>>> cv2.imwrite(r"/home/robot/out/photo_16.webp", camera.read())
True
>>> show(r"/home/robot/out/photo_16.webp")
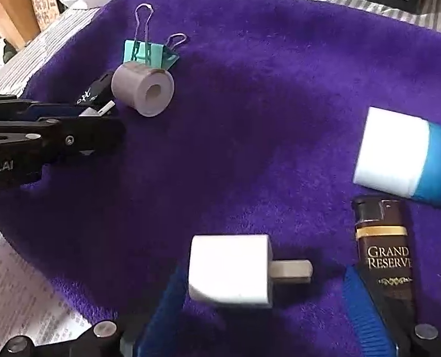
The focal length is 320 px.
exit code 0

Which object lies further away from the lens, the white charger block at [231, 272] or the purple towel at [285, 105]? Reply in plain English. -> Depth comparison of the white charger block at [231, 272] and the purple towel at [285, 105]: the farther is the purple towel.
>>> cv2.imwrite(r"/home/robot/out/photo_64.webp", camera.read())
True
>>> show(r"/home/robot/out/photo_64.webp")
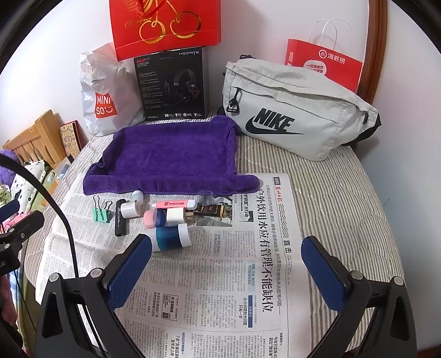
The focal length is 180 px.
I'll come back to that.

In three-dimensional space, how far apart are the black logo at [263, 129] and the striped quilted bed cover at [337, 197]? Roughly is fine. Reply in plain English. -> As the crow flies, the black logo at [263, 129] to the striped quilted bed cover at [337, 197] is 0.24 m.
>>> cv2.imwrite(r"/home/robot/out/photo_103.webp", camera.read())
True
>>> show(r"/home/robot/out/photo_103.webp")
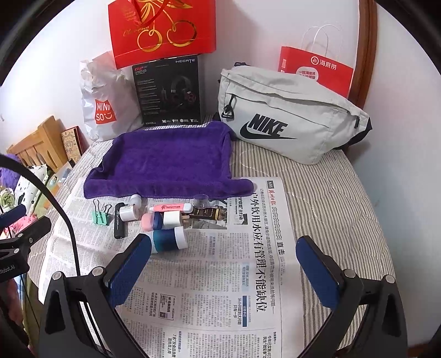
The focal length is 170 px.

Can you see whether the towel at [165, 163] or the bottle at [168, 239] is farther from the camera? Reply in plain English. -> Of the towel at [165, 163] and the bottle at [168, 239], the one sitting further away is the towel.
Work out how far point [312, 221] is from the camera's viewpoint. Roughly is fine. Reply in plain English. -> Point [312, 221] sits 0.29 m from the camera.
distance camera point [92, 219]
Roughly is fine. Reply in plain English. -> From the viewpoint of this photo, point [92, 219] is 0.28 m away.
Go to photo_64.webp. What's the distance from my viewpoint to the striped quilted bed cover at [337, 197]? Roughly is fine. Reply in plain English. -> Measured from the camera, the striped quilted bed cover at [337, 197] is 0.31 m away.
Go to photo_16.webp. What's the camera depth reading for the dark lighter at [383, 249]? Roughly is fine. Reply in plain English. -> The photo places the dark lighter at [383, 249] at a depth of 0.11 m.
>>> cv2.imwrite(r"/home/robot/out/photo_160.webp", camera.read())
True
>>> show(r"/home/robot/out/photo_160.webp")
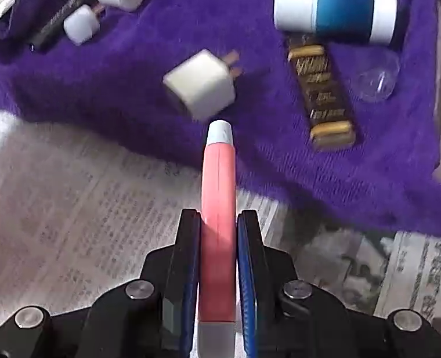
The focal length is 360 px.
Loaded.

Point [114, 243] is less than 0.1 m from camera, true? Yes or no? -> no
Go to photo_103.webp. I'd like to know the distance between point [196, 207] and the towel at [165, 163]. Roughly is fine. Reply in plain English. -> In the real scene, point [196, 207] and the towel at [165, 163] are separated by 0.16 m, point to point.
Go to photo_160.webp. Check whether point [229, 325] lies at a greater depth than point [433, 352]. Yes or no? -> yes
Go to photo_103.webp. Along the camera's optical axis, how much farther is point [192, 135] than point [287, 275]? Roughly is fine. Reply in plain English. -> The extra depth of point [192, 135] over point [287, 275] is 0.22 m.
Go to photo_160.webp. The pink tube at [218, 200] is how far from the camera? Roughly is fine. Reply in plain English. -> The range from the camera to the pink tube at [218, 200] is 0.12 m.
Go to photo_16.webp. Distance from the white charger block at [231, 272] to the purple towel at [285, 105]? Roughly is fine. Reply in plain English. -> The 3D distance between the purple towel at [285, 105] and the white charger block at [231, 272] comes to 0.11 m.
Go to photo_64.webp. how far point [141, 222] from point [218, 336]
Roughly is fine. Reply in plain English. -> As the crow flies, point [141, 222] to point [218, 336] is 0.23 m.
